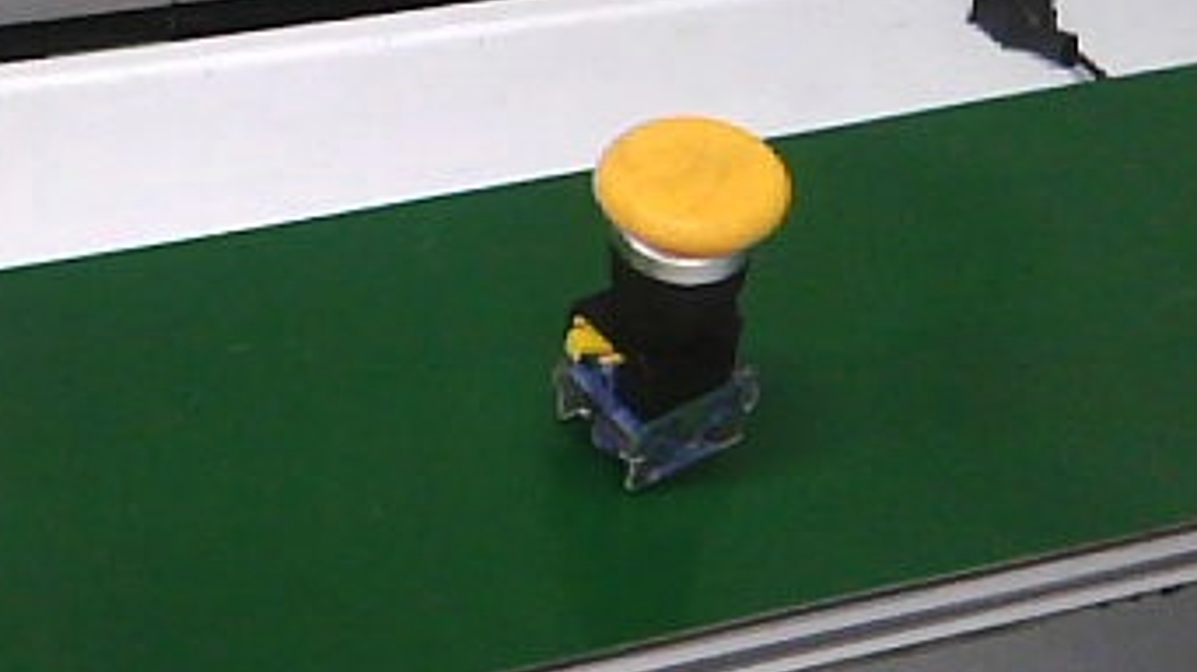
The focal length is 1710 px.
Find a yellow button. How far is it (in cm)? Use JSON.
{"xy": [694, 187], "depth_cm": 33.0}
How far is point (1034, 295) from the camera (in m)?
0.42
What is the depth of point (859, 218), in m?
0.44
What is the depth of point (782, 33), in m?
0.60
